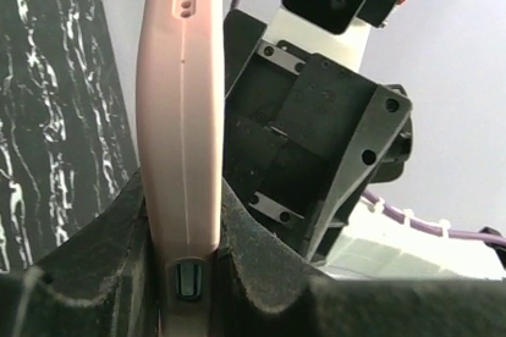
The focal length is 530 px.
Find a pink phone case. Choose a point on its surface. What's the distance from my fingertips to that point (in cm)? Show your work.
Where the fingertips would meet: at (182, 185), depth ≈ 14.9 cm
Pink phone case: at (177, 68), depth ≈ 8.3 cm
Forward = object depth − fingertip depth = 8.3 − 14.9 = -6.6 cm
Right of the fingertips ≈ 0.0 cm
Down from the fingertips ≈ -2.6 cm
Distance = √(forward² + right² + down²) = √((-6.6)² + 0.0² + (-2.6)²) = 7.1 cm
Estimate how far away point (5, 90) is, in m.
0.442
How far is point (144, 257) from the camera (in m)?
0.091
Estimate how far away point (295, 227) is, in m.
0.279
